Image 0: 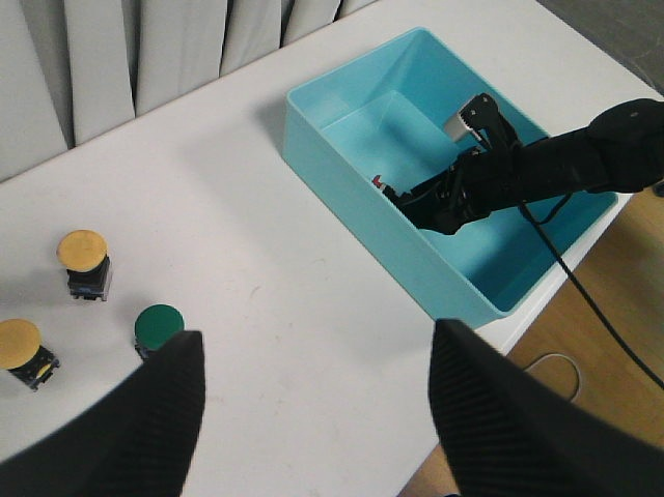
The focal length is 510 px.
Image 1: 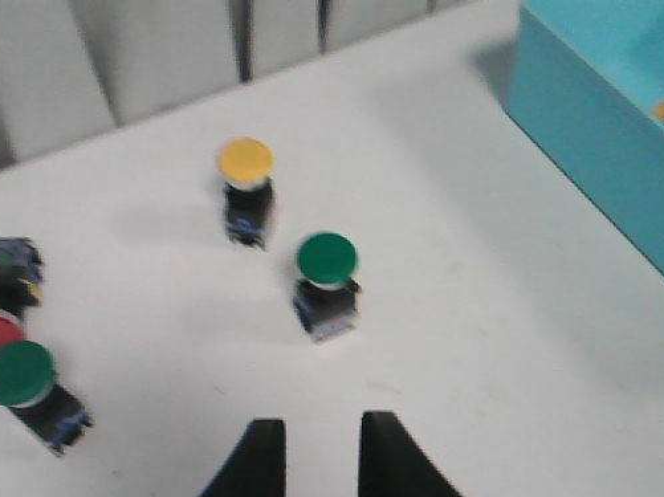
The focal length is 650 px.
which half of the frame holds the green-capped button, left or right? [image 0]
left

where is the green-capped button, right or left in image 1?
left

